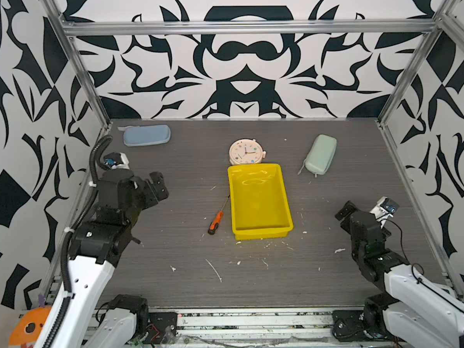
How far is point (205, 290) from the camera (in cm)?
81.7
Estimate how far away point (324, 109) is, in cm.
125.1
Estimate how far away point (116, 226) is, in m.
0.513
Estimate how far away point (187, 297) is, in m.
0.807
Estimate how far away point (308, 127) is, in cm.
123.6
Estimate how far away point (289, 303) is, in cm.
79.5
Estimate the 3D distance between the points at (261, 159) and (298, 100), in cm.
31.8
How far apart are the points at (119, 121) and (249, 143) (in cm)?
57.6
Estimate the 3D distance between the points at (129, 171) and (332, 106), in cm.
93.6
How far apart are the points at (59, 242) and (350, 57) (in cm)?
118.0
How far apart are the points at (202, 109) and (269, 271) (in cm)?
69.3
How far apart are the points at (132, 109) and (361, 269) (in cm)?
102.0
